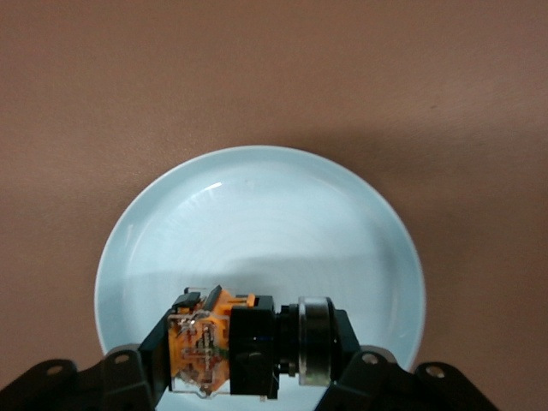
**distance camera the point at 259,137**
around 19.1 cm

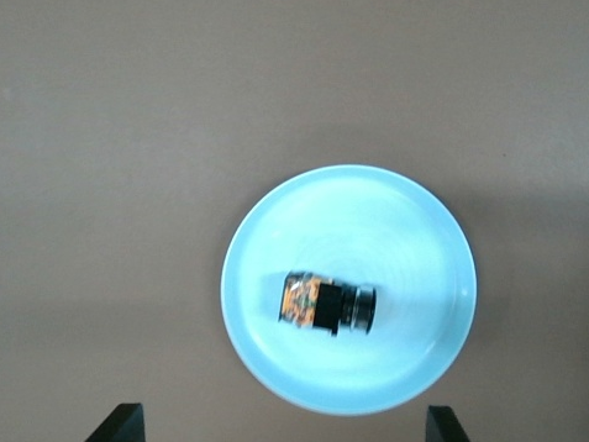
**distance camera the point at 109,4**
around 35.6 cm

